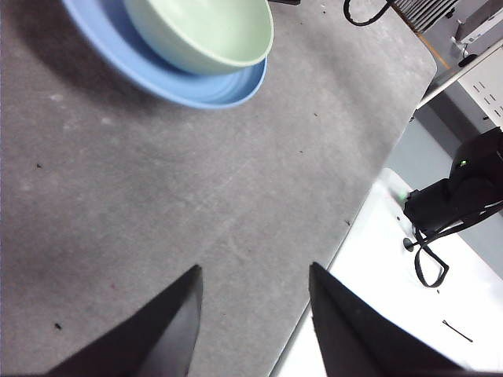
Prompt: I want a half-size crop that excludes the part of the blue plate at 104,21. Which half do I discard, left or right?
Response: Left.

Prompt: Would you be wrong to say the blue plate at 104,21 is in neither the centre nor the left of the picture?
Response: Yes.

